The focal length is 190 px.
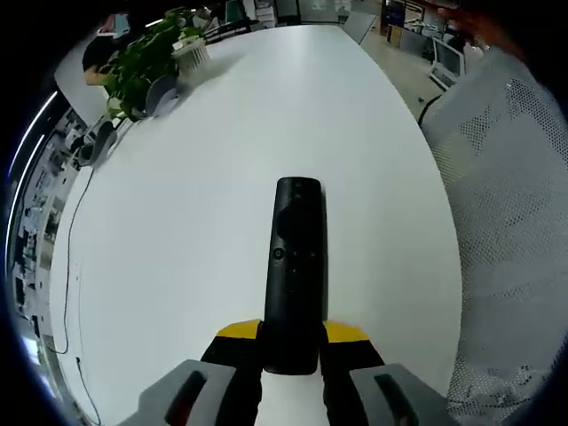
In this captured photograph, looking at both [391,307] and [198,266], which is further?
[198,266]

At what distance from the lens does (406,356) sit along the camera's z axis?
103mm

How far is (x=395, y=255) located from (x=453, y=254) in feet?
0.222

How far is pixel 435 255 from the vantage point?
5.06 inches

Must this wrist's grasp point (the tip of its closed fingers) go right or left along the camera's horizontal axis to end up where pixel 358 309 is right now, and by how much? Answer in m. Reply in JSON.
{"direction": "right", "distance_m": 0.050}

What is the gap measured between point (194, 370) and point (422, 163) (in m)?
0.248

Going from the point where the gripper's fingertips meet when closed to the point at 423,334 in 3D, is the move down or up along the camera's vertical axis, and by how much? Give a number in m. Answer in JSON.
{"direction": "down", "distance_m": 0.035}

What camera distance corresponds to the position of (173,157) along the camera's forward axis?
0.690ft

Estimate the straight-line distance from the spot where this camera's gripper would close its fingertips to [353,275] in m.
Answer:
0.051

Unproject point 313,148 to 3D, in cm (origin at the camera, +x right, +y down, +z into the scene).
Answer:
(2.1, -8.3, 18.1)

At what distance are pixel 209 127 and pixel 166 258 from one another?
0.620 feet

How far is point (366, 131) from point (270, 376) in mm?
258

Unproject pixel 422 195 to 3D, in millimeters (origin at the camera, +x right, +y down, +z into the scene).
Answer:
(125, -32, 150)

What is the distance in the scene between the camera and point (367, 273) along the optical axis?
5.19 inches

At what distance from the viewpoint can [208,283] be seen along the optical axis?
14.3cm

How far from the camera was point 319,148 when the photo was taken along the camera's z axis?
0.180 m

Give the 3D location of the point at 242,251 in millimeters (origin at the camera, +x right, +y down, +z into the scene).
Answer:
(-42, 18, 149)

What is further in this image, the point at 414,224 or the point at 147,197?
the point at 147,197

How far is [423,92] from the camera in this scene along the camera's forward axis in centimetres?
110.3

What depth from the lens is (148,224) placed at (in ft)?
0.571

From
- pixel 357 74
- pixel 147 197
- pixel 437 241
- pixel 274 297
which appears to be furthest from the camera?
pixel 357 74

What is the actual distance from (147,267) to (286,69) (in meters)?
0.406

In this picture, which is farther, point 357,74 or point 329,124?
point 357,74

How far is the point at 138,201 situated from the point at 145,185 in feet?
0.084

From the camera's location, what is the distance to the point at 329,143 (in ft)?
0.596

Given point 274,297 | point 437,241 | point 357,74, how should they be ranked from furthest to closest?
point 357,74
point 437,241
point 274,297

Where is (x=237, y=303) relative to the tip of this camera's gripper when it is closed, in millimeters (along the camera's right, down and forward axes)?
(-42, 7, 10)
